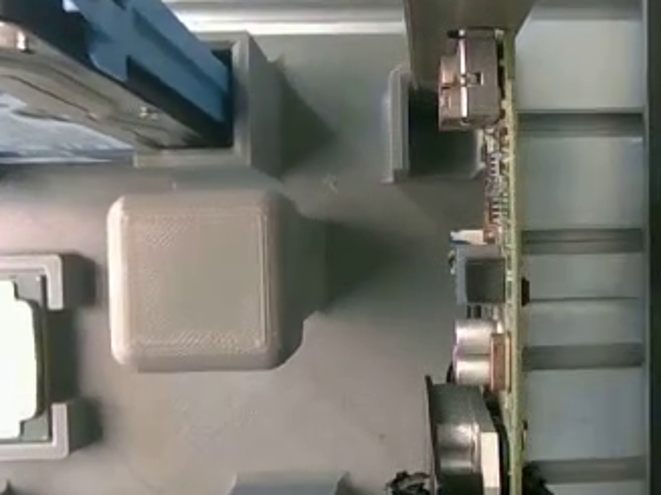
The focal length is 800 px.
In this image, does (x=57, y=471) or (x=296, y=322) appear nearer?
(x=296, y=322)

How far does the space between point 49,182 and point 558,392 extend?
18.4 centimetres

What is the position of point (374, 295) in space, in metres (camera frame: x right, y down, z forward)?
(0.015, 0.016, 0.266)

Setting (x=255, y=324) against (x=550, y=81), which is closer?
(x=255, y=324)

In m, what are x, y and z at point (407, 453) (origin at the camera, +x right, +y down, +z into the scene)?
(0.026, 0.069, 0.265)

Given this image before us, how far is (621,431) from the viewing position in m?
0.261

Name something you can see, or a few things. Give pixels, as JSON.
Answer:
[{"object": "gpu", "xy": [498, 207]}]

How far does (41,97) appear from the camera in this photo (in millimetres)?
167

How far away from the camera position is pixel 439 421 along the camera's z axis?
0.142 meters

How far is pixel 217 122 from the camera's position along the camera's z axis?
0.228 meters

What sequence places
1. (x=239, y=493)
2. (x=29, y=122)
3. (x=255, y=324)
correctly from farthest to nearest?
(x=239, y=493) > (x=29, y=122) > (x=255, y=324)

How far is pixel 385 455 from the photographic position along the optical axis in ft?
0.871

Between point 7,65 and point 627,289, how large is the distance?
20.1 centimetres

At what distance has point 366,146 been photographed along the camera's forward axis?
268mm

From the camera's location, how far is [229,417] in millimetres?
270

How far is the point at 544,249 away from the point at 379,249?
5.7 centimetres

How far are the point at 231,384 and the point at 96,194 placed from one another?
77 mm

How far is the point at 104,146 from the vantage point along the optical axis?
0.234 metres
